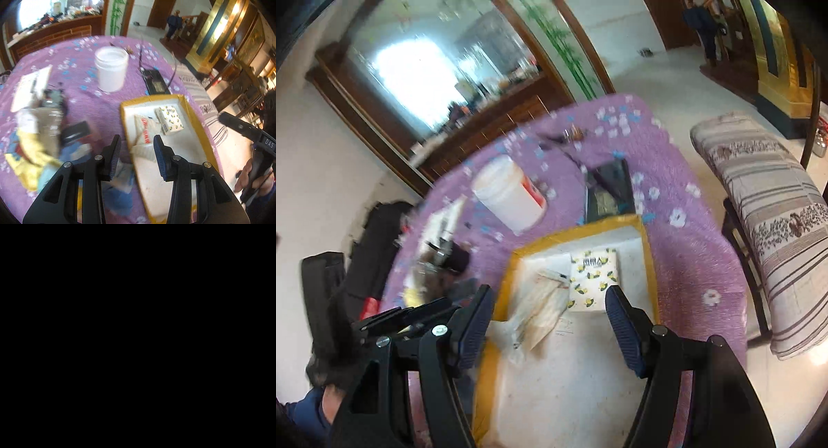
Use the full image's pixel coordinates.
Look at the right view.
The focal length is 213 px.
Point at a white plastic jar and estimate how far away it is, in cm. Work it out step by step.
Location: (508, 193)
Edges: (491, 212), (528, 177)
Apparent size = sqrt((528 - 491)^2 + (212 - 177)^2) = 51 px
True size: about 8.1 cm
Distance from the camera = focal length * true size / apparent size = 213 * 8.1 / 51 = 33.8 cm
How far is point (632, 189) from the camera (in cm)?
29.1
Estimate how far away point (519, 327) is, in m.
0.20
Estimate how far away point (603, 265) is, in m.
0.22
